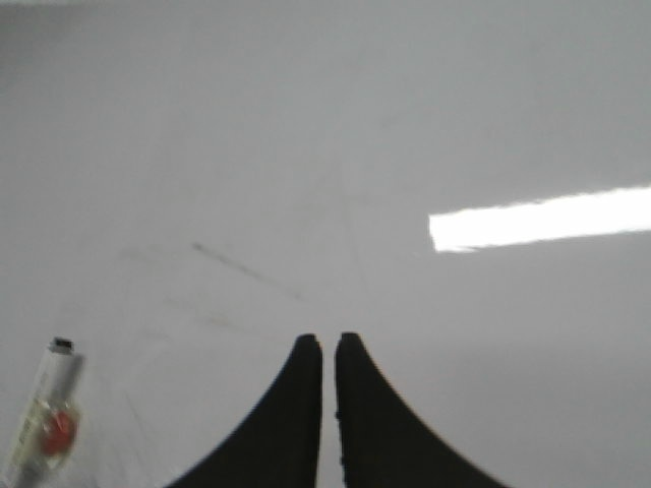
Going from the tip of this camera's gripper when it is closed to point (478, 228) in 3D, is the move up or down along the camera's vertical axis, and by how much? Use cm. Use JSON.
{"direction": "up", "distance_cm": 3.5}

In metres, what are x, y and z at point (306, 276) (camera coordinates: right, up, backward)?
(-0.015, -0.027, -0.315)

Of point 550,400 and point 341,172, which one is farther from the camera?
point 341,172

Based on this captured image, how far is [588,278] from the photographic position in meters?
0.26

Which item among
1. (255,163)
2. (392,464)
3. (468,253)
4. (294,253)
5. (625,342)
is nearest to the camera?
(392,464)

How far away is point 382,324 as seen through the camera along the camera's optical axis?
288 millimetres

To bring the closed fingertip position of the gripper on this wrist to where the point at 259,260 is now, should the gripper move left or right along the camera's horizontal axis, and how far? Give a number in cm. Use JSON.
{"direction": "left", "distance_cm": 4.7}

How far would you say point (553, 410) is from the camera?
0.24 metres

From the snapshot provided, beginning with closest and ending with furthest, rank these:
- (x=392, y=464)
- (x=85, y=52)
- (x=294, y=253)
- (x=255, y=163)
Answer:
1. (x=392, y=464)
2. (x=294, y=253)
3. (x=255, y=163)
4. (x=85, y=52)

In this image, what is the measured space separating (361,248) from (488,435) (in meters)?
0.12

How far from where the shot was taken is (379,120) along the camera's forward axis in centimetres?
33.8

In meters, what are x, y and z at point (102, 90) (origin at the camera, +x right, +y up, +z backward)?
(-0.206, 0.129, -0.455)

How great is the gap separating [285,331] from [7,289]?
25.2 centimetres

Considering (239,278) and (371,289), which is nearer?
(371,289)

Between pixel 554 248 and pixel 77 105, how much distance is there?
419 mm

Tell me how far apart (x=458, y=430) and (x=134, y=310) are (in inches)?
9.02

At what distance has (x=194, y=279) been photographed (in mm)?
344

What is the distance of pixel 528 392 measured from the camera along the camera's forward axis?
0.25 metres

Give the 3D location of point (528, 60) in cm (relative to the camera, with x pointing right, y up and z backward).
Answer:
(12.4, 10.8, -31.4)

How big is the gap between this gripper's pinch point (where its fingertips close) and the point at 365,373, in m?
0.02

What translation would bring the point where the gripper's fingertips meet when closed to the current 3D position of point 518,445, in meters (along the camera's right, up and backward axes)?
(0.091, -0.071, -0.126)

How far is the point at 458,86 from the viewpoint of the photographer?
0.33 m

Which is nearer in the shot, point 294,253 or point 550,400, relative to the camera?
point 550,400

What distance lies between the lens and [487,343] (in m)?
0.26

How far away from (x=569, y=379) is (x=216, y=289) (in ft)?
0.71

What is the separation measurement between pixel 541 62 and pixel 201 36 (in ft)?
0.93

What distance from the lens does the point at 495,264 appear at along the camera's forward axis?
0.906 feet
